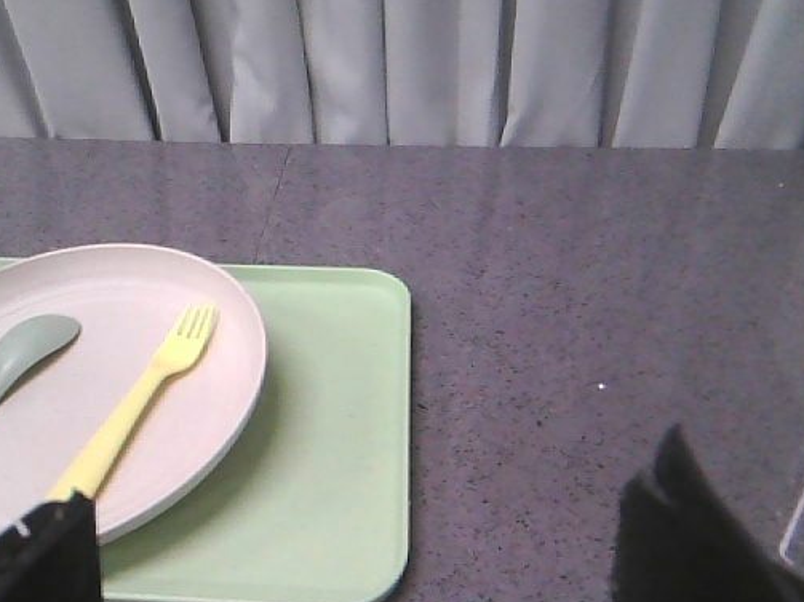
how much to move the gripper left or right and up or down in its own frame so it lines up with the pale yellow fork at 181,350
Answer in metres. left 0.097m and down 0.103m
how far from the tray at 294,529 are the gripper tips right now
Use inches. 10.6in
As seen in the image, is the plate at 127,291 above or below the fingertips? above
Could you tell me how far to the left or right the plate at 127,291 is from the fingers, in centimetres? left 13.9cm
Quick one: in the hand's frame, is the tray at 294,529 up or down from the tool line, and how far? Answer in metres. down 0.149m
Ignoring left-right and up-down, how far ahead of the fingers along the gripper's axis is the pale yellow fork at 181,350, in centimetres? 34.0cm
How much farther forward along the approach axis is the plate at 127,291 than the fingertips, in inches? 15.3in
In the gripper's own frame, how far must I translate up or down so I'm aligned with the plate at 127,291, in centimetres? down 8.1cm
